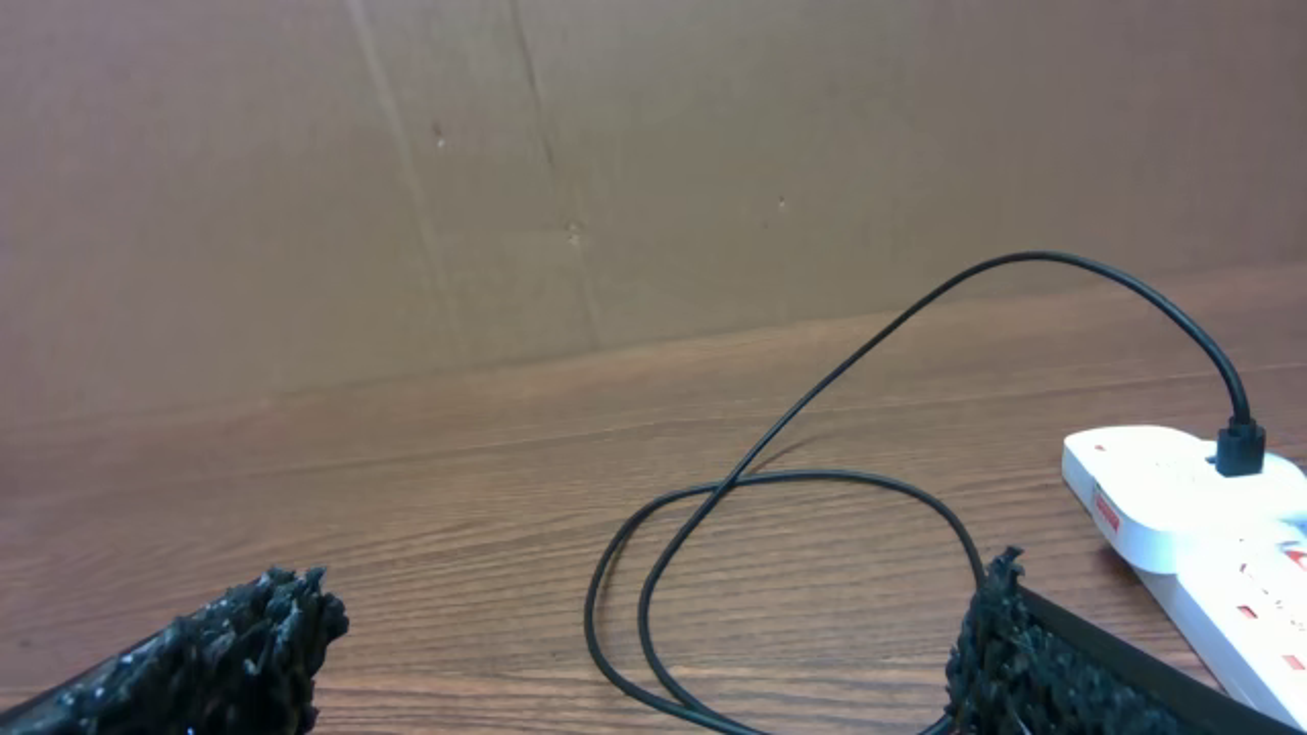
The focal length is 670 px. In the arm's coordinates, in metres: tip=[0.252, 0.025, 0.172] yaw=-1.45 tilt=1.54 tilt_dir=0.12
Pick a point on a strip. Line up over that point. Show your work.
Strip: pixel (1259, 621)
Going straight down, the gripper lands: below the image
Error right in the image ≈ 0.196 m
Error up in the image ≈ 0.106 m
Image right, in the arm's axes = (cos(yaw), sin(yaw)) = (cos(-1.45), sin(-1.45)) = (0.121, -0.993)
Image up, in the arm's axes = (-sin(yaw), cos(yaw)) = (0.993, 0.121)
Move = error right × image right + error up × image up = 0.196 × (0.121, -0.993) + 0.106 × (0.993, 0.121) = (0.129, -0.182) m
Goal = tip + move = (0.252, 0.025) + (0.129, -0.182) = (0.381, -0.157) m
Distance to move = √(0.129² + (-0.182)²) = 0.223 m
Already lined up (within 0.02 m)? 0.223 ≥ 0.02, so no
